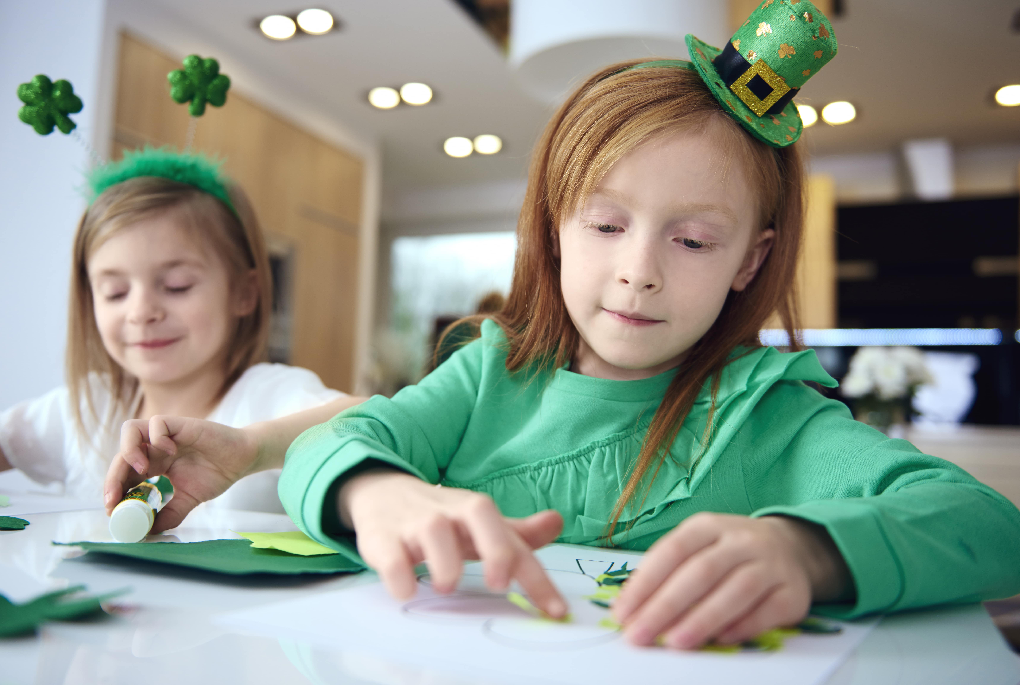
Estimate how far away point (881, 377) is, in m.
2.682
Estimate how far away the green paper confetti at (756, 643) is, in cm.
34.8
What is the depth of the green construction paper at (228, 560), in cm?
46.3
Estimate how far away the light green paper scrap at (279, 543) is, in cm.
51.3
